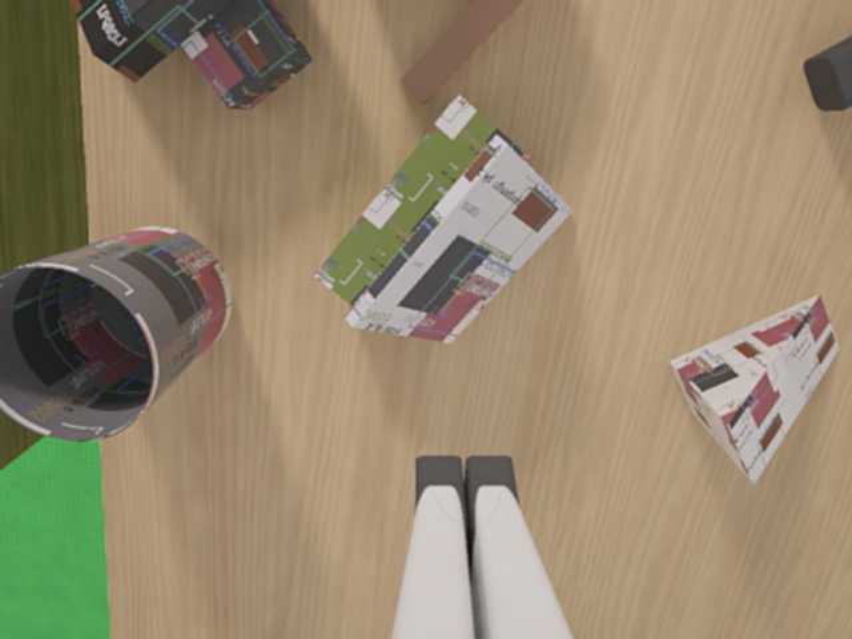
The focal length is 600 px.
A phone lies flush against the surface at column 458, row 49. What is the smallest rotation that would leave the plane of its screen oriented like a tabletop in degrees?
0 degrees

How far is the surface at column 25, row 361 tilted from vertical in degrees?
1 degree

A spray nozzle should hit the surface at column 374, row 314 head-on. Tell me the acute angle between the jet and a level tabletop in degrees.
37 degrees

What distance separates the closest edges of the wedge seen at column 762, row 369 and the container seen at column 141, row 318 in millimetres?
296 mm

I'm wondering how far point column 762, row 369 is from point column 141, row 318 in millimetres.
338 mm

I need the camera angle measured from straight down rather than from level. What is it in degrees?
19 degrees

